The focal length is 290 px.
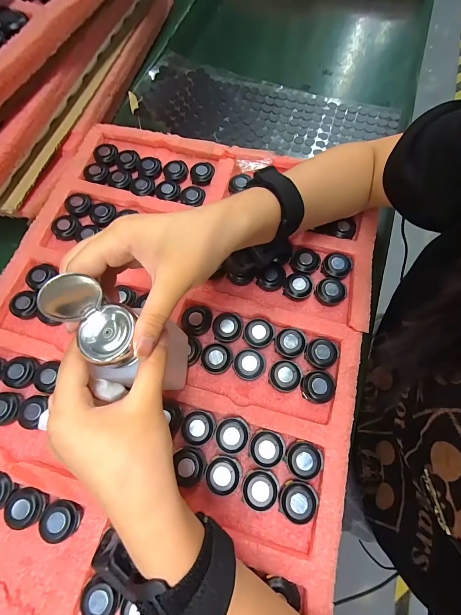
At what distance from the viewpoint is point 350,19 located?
20.31 inches

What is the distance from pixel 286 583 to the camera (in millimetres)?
215

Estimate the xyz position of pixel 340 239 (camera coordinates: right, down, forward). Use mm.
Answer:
(121, -75, 320)

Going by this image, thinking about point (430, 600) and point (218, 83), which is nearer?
point (430, 600)

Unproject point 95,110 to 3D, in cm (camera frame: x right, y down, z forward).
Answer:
(-18.2, -26.5, 39.0)

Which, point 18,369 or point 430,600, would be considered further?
point 18,369

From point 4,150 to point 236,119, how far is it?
29.2cm

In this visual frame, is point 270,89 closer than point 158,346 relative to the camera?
No

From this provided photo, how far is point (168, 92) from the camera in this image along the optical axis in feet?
1.438

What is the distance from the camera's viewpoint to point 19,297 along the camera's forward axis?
0.300m

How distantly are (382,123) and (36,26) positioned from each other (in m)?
0.428

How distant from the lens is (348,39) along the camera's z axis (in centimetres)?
48.8

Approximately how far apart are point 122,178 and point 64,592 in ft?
1.303

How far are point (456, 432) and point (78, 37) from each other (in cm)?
54.5

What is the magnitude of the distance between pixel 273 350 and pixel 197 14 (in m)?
0.712

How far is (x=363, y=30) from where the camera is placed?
0.499m

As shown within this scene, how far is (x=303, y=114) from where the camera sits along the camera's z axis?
0.423 meters

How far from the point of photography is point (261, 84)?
440 millimetres

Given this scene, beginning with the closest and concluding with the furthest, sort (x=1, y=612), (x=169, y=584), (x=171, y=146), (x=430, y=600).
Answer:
(x=169, y=584) → (x=430, y=600) → (x=1, y=612) → (x=171, y=146)

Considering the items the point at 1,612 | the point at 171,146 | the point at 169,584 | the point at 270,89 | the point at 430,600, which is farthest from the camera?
the point at 270,89

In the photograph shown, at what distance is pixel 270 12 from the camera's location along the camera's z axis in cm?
56.1

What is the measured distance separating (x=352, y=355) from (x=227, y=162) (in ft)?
0.894

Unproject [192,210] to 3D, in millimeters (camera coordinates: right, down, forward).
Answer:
(-24, -62, 185)
